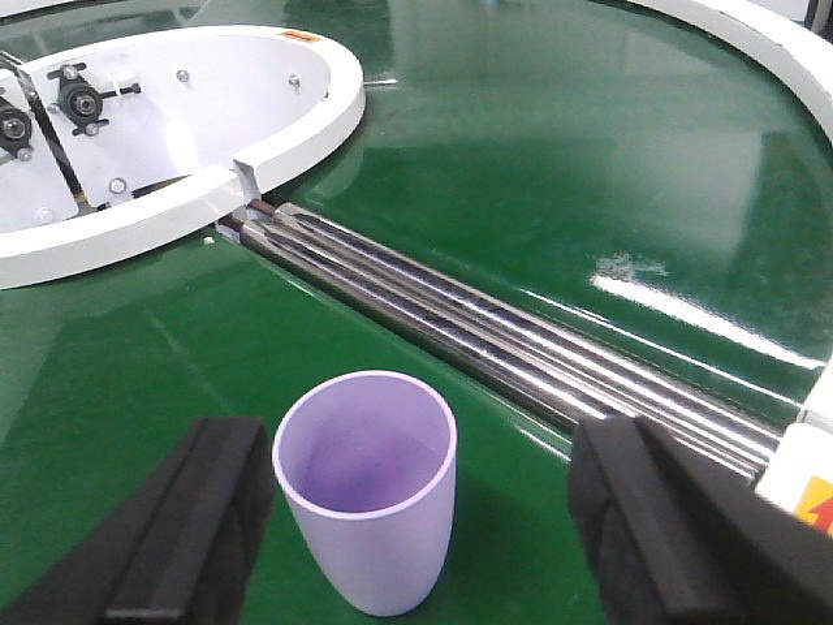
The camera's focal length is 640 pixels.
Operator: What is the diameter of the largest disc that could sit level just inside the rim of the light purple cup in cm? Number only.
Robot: 7.3
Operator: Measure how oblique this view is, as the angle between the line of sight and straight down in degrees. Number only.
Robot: 50
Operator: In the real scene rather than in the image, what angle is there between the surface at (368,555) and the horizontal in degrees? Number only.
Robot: 86
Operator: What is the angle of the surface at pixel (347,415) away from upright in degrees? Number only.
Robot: 6
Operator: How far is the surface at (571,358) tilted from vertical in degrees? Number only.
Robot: 87
